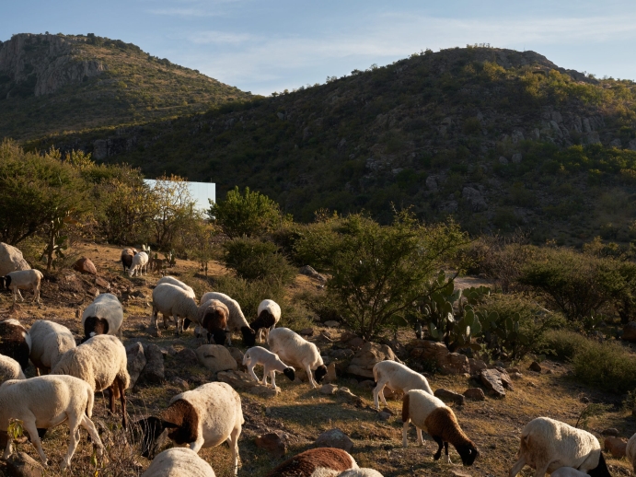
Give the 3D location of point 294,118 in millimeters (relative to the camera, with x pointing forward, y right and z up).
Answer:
(54367, -2175, 11315)

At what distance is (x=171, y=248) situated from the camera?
21790 mm

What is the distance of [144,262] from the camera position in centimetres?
1649

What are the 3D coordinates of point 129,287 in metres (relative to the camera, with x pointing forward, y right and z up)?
(14.52, -4.79, -1.25)

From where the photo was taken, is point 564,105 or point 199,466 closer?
point 199,466

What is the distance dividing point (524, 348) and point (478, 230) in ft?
68.6

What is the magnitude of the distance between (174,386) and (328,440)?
7.54 feet

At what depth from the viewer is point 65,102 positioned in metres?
62.3

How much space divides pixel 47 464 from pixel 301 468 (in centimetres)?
240

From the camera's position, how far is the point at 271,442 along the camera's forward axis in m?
6.71

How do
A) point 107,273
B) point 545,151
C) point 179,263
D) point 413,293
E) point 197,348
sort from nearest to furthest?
point 197,348
point 413,293
point 107,273
point 179,263
point 545,151

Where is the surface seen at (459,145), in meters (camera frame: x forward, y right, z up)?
(43.44, 10.57, 6.98)

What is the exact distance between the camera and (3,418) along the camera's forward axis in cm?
524

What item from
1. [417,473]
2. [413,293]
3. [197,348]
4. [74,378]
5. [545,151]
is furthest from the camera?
[545,151]

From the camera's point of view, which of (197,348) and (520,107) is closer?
(197,348)

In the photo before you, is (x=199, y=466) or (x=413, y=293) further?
(x=413, y=293)

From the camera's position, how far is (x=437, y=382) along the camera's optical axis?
36.7 feet

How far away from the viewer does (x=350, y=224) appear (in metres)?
22.5

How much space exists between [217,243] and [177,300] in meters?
13.0

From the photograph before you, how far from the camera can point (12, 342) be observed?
7.25 meters

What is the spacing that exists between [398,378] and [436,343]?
3578 millimetres

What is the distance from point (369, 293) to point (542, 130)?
119ft

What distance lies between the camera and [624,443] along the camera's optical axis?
8.95 metres
